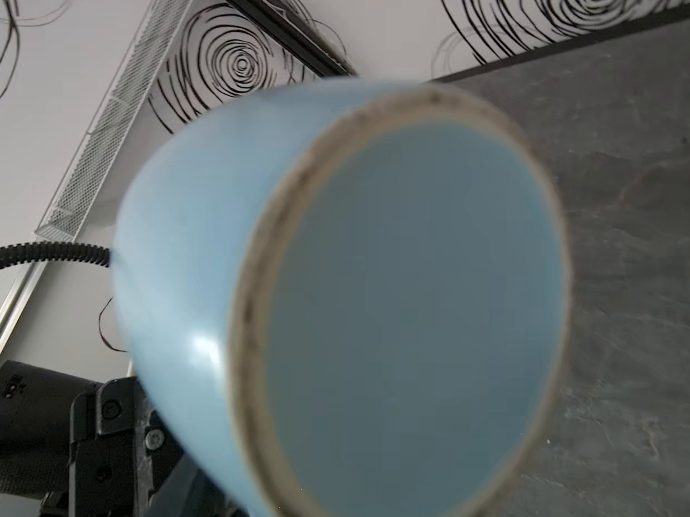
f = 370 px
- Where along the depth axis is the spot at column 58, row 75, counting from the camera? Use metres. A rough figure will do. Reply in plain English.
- The estimated depth of the spot at column 58, row 75 from the camera is 0.51 m.
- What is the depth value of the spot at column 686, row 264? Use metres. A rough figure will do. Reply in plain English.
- The camera is separated from the spot at column 686, row 264 by 0.27 m.
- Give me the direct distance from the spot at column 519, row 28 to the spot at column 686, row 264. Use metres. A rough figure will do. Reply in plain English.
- A string stretched from the spot at column 519, row 28 to the spot at column 686, row 264 would measure 0.33 m.
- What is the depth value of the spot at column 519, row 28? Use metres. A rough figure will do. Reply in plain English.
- The camera sees the spot at column 519, row 28 at a depth of 0.47 m.
